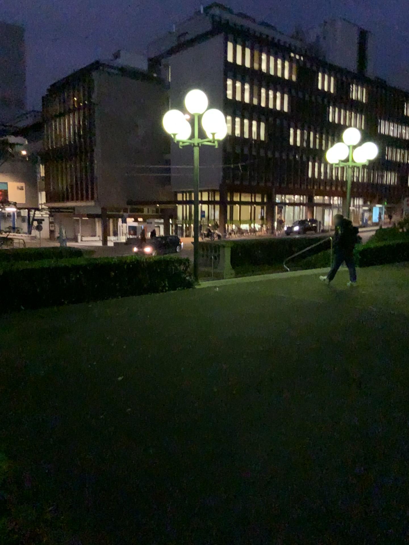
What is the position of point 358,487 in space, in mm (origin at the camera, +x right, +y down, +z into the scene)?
(909, 1303, 2664)

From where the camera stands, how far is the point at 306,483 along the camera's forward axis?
2701mm

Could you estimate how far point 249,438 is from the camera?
323cm

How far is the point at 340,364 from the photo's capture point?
4.86 m

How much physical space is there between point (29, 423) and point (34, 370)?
1207mm

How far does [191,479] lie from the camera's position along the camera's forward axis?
2.75m

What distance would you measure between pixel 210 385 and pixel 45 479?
1.83 meters

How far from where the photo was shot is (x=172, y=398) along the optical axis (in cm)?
395

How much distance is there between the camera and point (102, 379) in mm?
4387

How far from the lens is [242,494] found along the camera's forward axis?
2.60m

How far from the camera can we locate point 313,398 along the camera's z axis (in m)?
3.96

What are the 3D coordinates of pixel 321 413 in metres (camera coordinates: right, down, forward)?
(0.95, 1.19, 3.66)

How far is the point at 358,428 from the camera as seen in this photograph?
3.40m

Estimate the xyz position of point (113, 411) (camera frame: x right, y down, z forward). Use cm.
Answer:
(-74, 118, 369)
